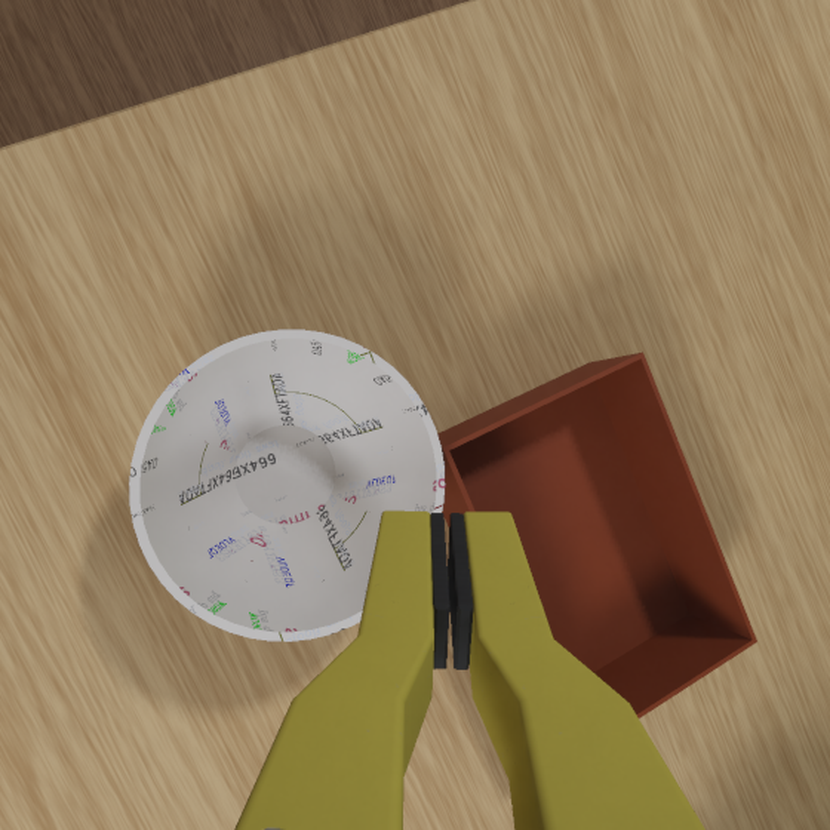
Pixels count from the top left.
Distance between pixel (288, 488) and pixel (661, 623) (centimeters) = 20.7 centimetres
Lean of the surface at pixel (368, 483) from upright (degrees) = 32°
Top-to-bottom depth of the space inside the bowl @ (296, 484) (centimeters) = 5.5 centimetres
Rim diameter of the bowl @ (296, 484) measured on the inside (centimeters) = 10.8 centimetres
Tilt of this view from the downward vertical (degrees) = 15°
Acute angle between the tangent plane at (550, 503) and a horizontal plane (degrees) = 0°
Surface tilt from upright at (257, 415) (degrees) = 33°
